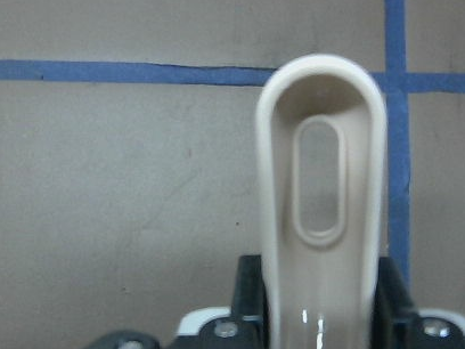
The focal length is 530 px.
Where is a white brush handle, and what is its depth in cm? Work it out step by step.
Pixel: (320, 107)
Endpoints: (261, 248), (377, 248)
Apparent size = 377 − 261 = 116 px
Physical size ≈ 3.2 cm
Depth = focal length × physical size / apparent size = 530 × 3.2 / 116 = 14.6 cm
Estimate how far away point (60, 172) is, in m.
0.25
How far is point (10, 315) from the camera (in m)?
0.24
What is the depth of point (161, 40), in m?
0.26
